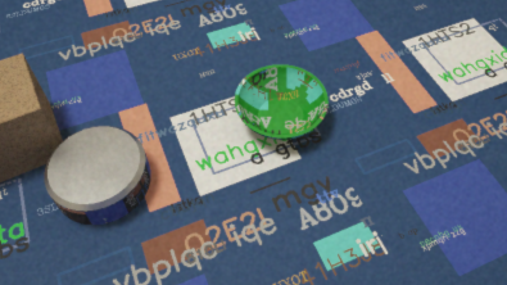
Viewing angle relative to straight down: 34 degrees
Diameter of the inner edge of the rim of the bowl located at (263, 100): 8.3 cm
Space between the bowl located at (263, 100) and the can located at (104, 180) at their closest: 9.0 cm
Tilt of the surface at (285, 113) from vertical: 90 degrees
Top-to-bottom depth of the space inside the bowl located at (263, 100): 2.6 cm
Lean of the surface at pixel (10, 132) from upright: 0 degrees
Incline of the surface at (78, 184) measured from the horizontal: 0 degrees
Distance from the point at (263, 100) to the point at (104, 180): 17.3 cm
